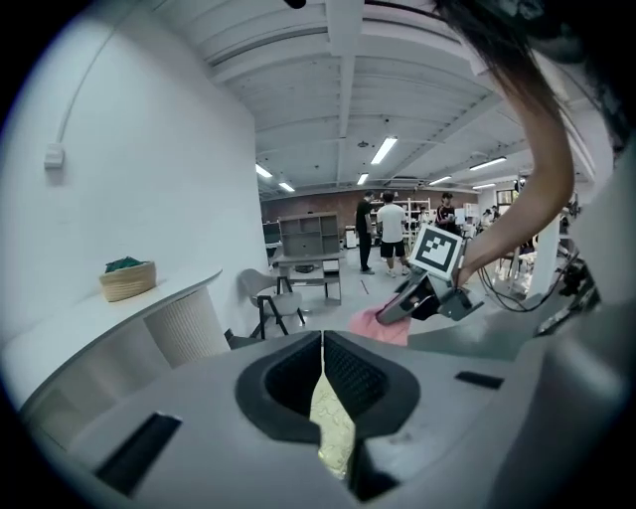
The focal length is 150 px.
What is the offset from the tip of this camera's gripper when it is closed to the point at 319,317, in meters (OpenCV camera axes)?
(0.006, 0.759, 1.741)

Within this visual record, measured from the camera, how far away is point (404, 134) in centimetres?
224.6

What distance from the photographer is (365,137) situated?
2.485 meters

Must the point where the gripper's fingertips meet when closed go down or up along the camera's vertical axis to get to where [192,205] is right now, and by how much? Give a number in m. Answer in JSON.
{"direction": "up", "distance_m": 0.409}

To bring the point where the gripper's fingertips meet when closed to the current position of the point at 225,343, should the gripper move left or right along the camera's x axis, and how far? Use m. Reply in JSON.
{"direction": "left", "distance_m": 0.439}

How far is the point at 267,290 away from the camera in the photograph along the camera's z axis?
193.1 cm

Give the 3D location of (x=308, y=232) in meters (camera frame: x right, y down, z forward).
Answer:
(-0.148, -0.344, 2.231)

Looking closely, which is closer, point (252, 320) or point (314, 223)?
point (252, 320)

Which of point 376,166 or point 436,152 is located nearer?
point 436,152

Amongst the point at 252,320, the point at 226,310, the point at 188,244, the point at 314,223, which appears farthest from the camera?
the point at 314,223

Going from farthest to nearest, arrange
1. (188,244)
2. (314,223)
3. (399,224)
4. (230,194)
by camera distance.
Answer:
(399,224) → (314,223) → (230,194) → (188,244)

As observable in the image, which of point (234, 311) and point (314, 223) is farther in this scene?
point (314, 223)

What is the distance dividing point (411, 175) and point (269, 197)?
15.812ft

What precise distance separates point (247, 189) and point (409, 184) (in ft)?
16.790

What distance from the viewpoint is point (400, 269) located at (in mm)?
3084

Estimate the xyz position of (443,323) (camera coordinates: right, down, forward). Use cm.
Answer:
(147.9, 81.3, 137.4)

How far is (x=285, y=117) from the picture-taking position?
5.910 ft

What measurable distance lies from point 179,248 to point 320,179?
13.862ft

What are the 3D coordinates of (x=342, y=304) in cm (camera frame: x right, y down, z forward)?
(34.6, 72.1, 208.9)

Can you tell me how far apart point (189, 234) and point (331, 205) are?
4.238 m

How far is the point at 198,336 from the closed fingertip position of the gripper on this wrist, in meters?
0.590

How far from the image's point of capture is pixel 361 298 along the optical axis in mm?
2197

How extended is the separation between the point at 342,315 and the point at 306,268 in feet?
6.338

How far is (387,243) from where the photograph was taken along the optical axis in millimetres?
2731

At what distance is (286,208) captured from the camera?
15.530 feet

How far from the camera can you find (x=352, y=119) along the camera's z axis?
194.7cm

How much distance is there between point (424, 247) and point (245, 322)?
1679 millimetres
